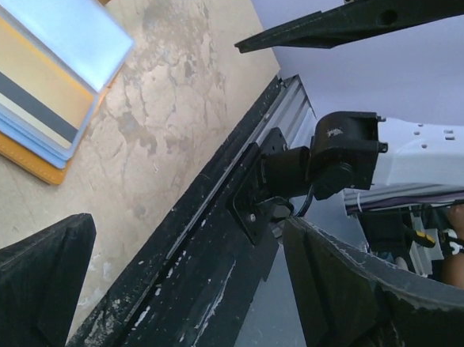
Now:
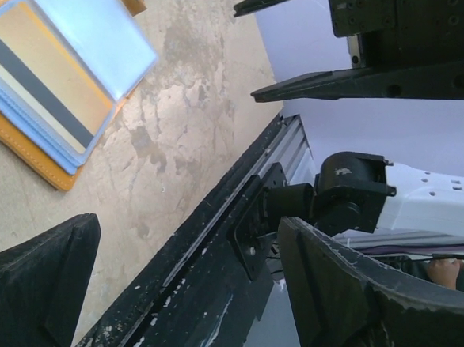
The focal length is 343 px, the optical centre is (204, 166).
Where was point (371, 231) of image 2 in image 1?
[367, 188]
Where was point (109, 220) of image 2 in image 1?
[104, 206]
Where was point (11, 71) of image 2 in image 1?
out of view
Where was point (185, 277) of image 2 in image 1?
[186, 249]
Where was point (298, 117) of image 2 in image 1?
[297, 77]
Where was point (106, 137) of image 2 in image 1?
[92, 128]
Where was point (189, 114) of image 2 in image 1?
[176, 92]
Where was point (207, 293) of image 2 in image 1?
[210, 261]
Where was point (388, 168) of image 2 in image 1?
[380, 124]
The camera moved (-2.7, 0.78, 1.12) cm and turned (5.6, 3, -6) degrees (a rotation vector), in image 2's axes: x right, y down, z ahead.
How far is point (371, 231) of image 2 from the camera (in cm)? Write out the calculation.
Match in image 1: (367, 188)
Lens distortion: small
Without the rotation = (367, 188) rotated by (-5.6, -3, 6) degrees = (343, 237)
Parallax in x = 343 − 371 = -28 px
Pixels from centre = 343 − 204 = 139 px
Depth = (focal length × move right − pixels from centre × move ahead) / parallax = (343 × (-2.7) − 139 × 1.12) / (-28) = (-926.1 − 155.68) / (-28) = -1081.78 / (-28) = 38.6 cm
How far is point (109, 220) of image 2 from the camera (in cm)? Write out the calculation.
Match in image 1: (104, 206)
Lens distortion: small
Without the rotation = (104, 206) rotated by (-5.6, -3, 6) degrees = (77, 229)
Parallax in x = 77 − 109 = -32 px
Pixels from centre = 77 − 204 = -127 px
Depth = (focal length × move right − pixels from centre × move ahead) / parallax = (343 × (-2.7) − (-127) × 1.12) / (-32) = (-926.1 − (-142.24)) / (-32) = -783.86 / (-32) = 24.5 cm
